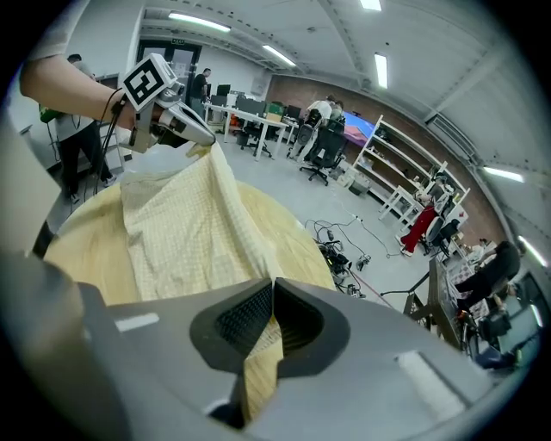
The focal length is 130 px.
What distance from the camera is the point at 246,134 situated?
2645mm

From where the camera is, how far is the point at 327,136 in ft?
6.229

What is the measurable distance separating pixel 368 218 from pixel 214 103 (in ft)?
13.648

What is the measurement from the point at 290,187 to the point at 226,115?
296.4 centimetres

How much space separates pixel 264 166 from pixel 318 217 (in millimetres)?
1358

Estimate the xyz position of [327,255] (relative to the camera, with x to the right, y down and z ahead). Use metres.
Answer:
(0.469, 0.386, 1.133)

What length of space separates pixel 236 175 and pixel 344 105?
397.1 centimetres

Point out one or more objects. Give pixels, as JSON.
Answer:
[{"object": "pants", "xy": [199, 232]}]

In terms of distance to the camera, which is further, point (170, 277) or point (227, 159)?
point (227, 159)

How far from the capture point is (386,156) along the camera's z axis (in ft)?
9.028

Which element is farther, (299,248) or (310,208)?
(310,208)

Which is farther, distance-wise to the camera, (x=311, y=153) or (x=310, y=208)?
(x=311, y=153)

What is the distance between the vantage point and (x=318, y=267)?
0.225m

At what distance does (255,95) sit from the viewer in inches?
159.90

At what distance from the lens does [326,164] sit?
217.9cm

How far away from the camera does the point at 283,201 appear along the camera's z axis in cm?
167.0

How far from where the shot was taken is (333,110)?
2.293m

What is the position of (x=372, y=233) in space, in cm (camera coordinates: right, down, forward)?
(151.7, 31.7, 178.8)
